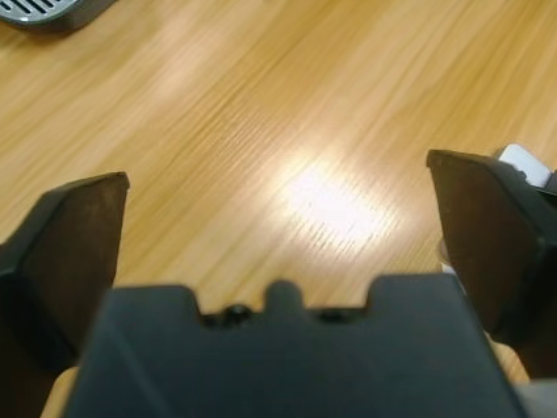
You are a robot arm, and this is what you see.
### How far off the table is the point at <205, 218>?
Its height is 0.000 m.

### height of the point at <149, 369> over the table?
Its height is 0.199 m.

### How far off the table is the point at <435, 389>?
It's 0.208 m up.

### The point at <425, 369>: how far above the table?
Its height is 0.207 m.

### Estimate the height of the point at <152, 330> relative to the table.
It's 0.195 m up.

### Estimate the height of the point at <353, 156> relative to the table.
Its height is 0.000 m.

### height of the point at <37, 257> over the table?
It's 0.167 m up.

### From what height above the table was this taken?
The camera is at 0.252 m.

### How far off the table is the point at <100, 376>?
It's 0.198 m up.

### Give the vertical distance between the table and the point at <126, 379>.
Its height is 0.199 m.

